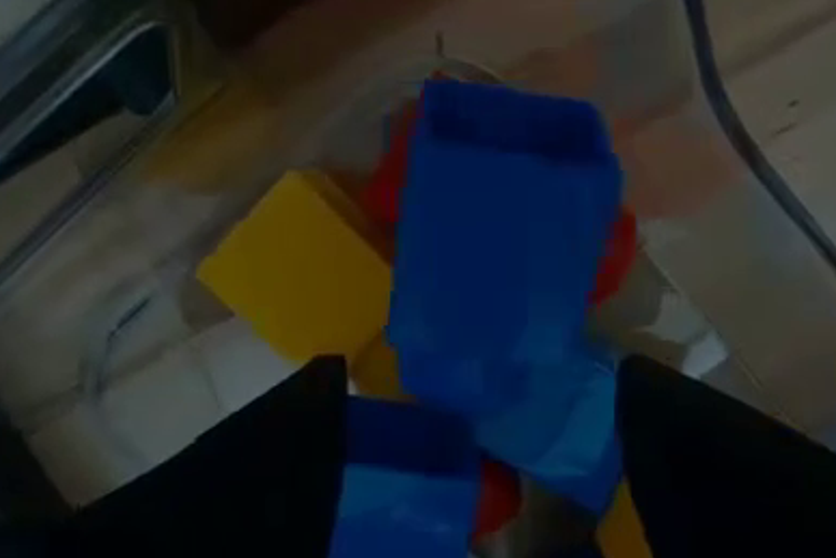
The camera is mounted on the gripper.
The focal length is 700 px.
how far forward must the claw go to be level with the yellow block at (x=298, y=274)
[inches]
1.7 in
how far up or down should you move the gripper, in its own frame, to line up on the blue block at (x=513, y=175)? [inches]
up: 1.2 in
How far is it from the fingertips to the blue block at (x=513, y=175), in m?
0.035 m
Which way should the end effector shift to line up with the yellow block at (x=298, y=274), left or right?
left
